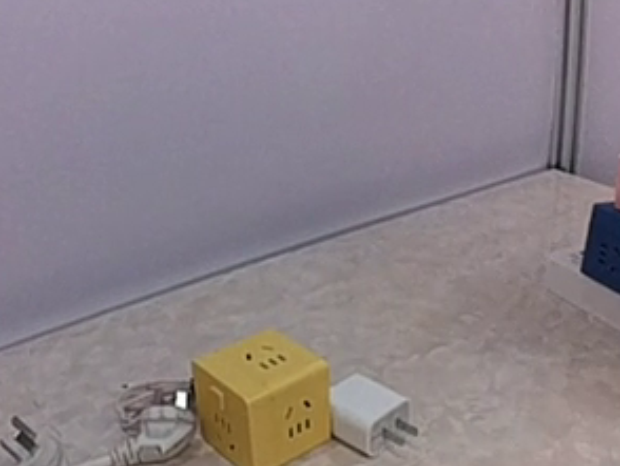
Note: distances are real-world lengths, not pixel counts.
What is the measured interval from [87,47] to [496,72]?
1.698 ft

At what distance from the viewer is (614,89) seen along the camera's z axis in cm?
93.5

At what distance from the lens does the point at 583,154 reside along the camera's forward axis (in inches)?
39.64

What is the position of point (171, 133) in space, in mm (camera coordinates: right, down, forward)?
(-122, -89, 651)

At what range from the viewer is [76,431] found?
0.463m

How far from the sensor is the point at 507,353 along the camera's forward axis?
534 mm

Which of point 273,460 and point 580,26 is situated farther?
point 580,26

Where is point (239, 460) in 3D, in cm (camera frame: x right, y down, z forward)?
(-4.2, 13.3, 42.1)

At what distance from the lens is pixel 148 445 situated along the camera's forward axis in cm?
42.1

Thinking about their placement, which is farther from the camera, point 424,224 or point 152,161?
point 424,224

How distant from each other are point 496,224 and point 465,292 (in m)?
0.167

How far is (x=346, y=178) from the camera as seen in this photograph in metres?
0.790

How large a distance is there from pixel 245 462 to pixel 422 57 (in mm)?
537

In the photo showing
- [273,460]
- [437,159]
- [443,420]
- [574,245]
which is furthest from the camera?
[437,159]

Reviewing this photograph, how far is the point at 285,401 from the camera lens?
410mm

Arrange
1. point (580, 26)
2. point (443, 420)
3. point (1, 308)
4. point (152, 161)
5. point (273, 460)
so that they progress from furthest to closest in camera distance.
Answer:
1. point (580, 26)
2. point (152, 161)
3. point (1, 308)
4. point (443, 420)
5. point (273, 460)

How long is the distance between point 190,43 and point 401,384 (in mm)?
345

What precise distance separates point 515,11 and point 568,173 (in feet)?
0.717

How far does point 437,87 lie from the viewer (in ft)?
2.749

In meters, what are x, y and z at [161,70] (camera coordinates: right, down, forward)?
(-0.127, -0.141, 0.626)

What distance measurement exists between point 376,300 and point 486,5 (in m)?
0.431

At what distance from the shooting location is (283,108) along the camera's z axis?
717 mm

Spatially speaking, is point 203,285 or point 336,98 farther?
point 336,98
